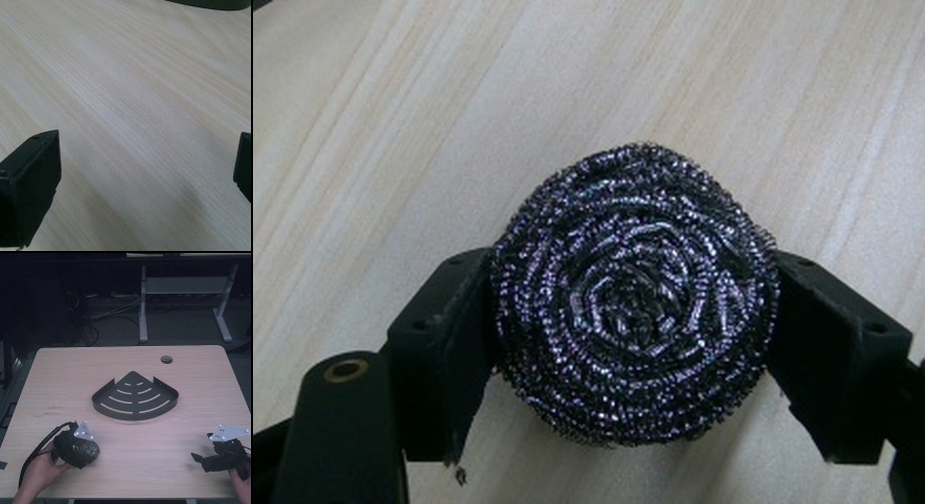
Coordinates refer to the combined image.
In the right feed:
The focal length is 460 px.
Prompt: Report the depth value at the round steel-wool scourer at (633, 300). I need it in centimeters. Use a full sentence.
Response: Seen from the camera, the round steel-wool scourer at (633, 300) lies at a depth of 7.1 cm.

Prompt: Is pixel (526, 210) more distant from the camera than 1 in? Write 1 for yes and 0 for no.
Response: 1

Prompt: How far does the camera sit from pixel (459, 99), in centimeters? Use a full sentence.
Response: The camera is separated from pixel (459, 99) by 13.0 cm.

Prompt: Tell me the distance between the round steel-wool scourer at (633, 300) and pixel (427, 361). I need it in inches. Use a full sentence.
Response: In the real scene, the round steel-wool scourer at (633, 300) and pixel (427, 361) are separated by 1.2 in, point to point.

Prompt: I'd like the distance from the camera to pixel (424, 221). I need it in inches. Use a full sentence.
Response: The z-distance from the camera to pixel (424, 221) is 4.9 in.

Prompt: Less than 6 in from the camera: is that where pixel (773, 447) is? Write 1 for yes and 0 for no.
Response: 1

